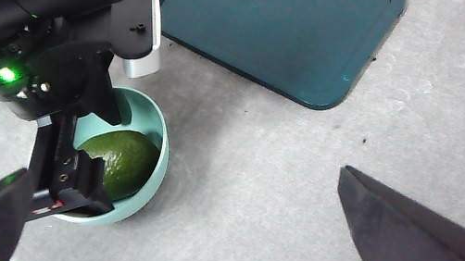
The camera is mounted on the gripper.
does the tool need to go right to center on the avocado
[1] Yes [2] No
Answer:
[2]
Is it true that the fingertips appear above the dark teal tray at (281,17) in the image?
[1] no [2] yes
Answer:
[1]
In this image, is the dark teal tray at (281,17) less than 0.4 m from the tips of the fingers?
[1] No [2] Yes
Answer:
[2]
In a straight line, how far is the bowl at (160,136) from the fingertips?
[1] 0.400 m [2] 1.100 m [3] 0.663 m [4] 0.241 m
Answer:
[4]
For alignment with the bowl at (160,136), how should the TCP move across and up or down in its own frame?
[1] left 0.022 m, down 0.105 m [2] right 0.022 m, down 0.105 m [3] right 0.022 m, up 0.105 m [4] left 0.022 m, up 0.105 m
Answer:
[1]
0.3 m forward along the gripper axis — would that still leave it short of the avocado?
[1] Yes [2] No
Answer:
[2]
